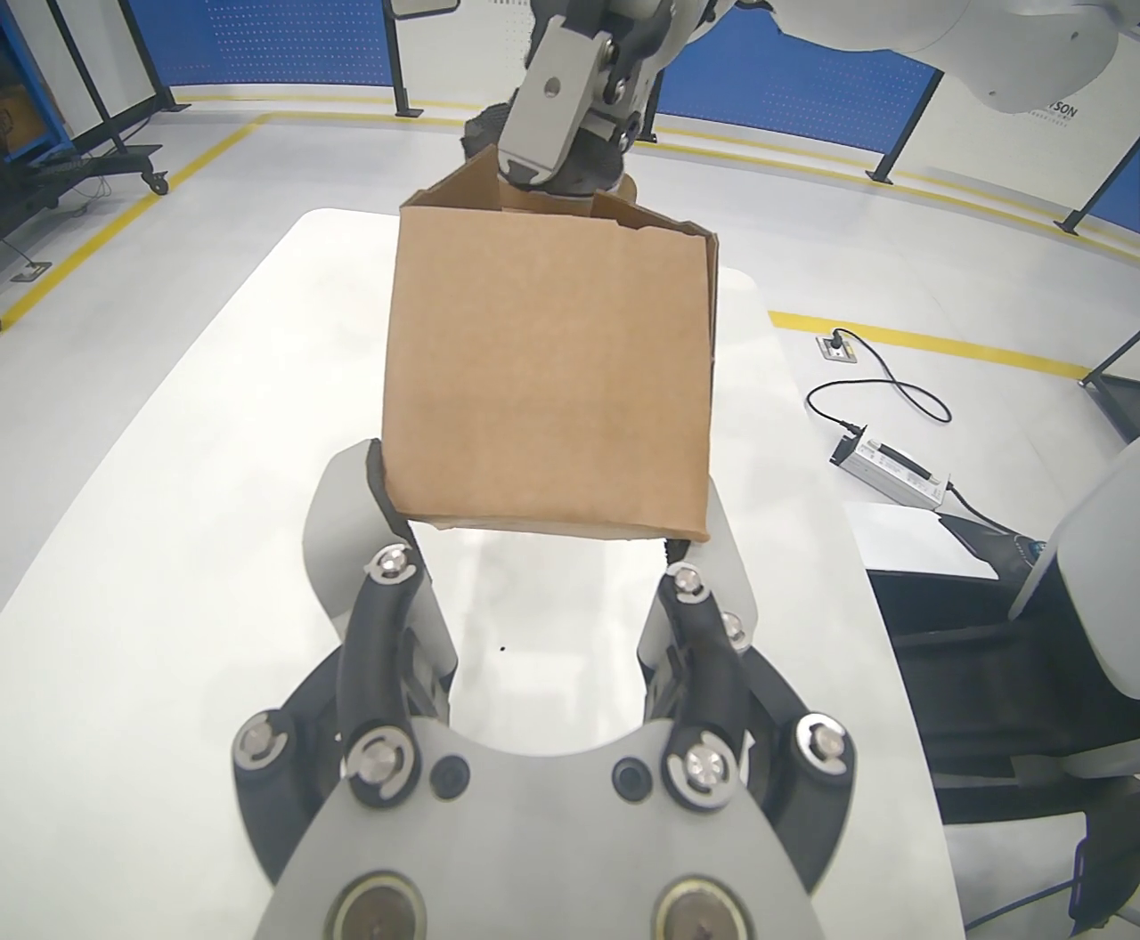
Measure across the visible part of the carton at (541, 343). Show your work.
True size ~ 8.1 cm
Edges: (388, 336), (712, 351)
Size in pixels = sqrt((712 - 388)**2 + (351 - 336)**2) = 324 px
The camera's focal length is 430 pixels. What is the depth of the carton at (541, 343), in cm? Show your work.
Distance = focal length * true size / size in pixels = 430 * 8.1 / 324 = 10.8 cm
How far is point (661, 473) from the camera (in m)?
0.103
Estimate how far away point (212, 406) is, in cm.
34.6
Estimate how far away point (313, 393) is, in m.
0.366
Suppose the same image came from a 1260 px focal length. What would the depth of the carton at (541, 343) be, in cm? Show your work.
Distance = focal length * true size / size in pixels = 1260 * 8.1 / 324 = 31.5 cm
